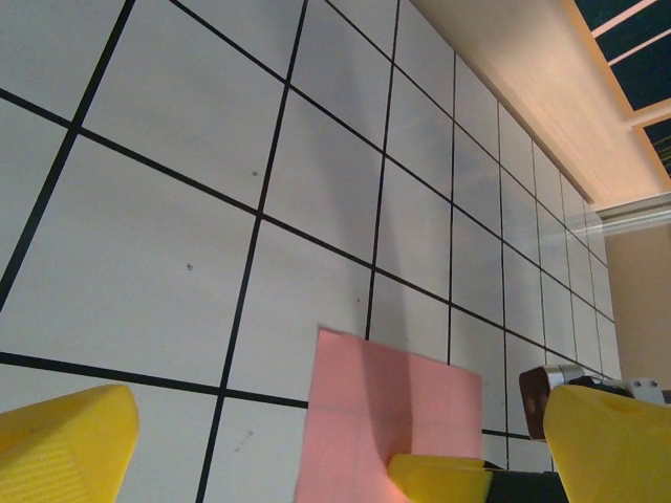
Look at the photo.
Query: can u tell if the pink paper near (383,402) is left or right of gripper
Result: Right.
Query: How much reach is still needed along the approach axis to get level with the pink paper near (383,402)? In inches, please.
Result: 5.5 in or so.
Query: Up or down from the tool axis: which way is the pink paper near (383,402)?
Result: You'd move down.
